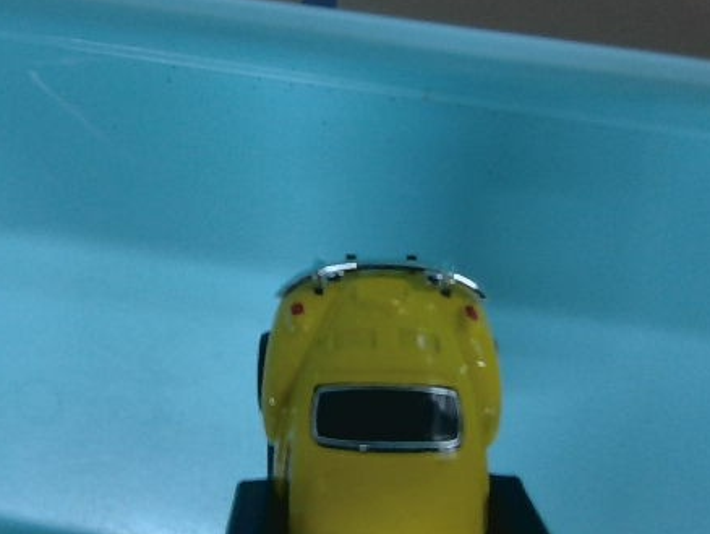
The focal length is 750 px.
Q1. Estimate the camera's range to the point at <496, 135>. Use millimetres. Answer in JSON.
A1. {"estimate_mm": 218}

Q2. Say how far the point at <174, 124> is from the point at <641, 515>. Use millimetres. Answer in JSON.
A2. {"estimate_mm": 191}

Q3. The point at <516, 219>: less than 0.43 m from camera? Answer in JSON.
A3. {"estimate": true}

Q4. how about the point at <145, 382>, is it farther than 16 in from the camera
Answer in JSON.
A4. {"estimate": false}

